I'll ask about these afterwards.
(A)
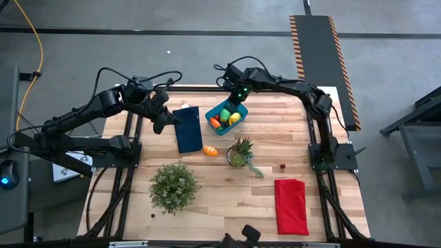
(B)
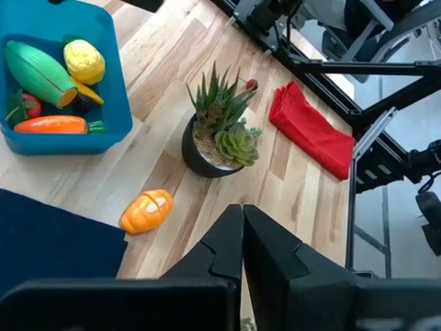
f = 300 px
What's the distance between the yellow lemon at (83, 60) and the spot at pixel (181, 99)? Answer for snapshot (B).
17 cm
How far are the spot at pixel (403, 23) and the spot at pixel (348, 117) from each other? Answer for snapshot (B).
140 cm
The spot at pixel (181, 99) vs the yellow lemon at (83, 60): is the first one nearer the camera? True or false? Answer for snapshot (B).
False
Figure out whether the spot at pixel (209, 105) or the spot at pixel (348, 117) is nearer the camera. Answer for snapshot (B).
The spot at pixel (209, 105)
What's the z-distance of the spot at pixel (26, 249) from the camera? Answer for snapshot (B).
29 cm
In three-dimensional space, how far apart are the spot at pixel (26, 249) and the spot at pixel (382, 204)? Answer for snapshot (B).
281 cm
